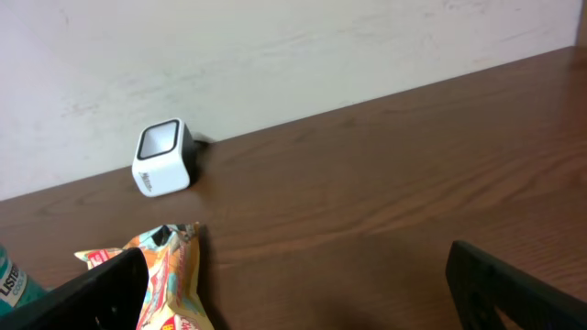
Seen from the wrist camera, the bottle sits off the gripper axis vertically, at 15 cm down.
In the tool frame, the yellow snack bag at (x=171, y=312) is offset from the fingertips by 9 cm left, 12 cm down and 8 cm forward.
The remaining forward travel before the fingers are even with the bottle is 13 cm.
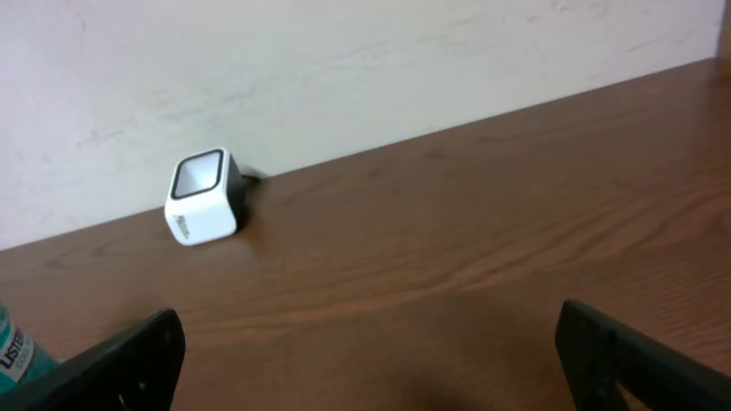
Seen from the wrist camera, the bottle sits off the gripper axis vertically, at 15 cm down.
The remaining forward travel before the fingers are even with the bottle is 13 cm.
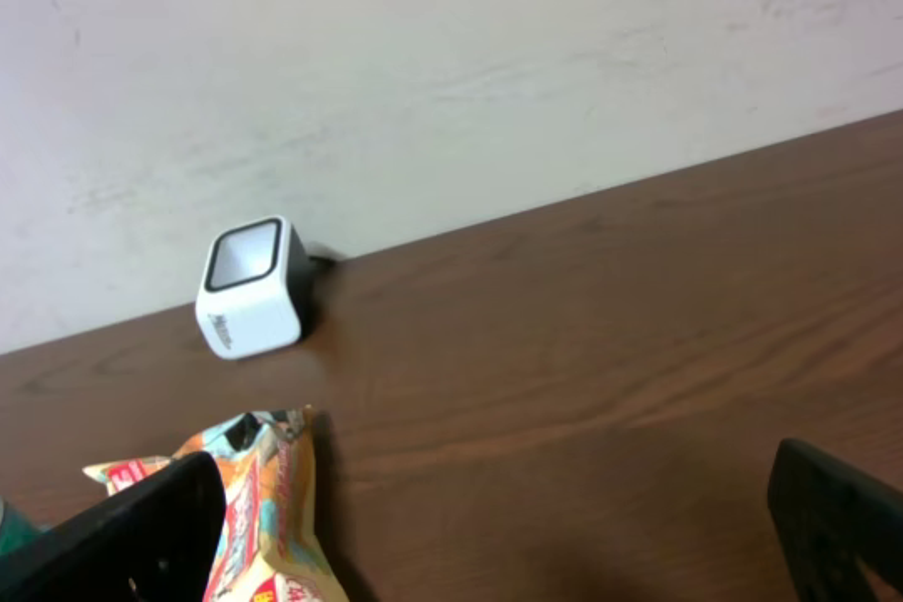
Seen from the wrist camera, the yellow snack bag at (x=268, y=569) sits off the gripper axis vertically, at 12 cm down.
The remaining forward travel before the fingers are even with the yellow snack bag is 8 cm.
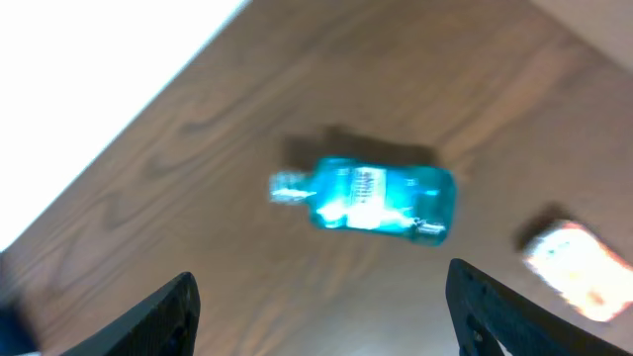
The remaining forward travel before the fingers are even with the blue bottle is 20 cm.
